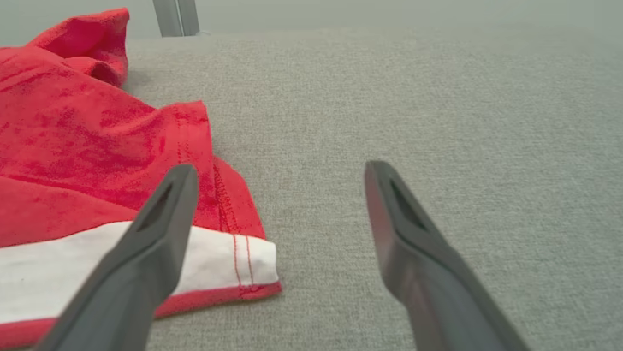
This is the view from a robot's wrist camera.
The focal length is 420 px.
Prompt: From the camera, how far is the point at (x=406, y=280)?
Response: 3.3in

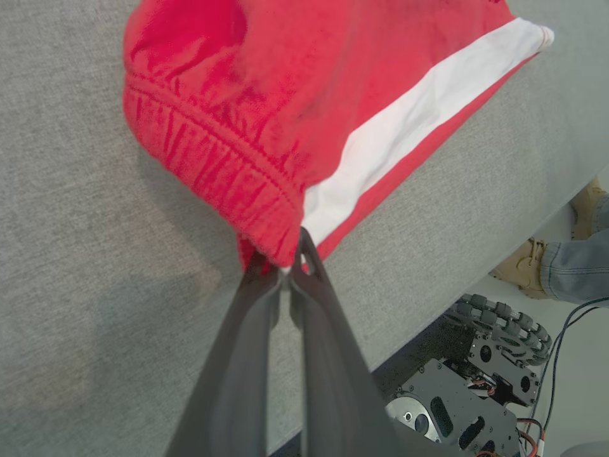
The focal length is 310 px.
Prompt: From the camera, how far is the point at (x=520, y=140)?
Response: 10.2in

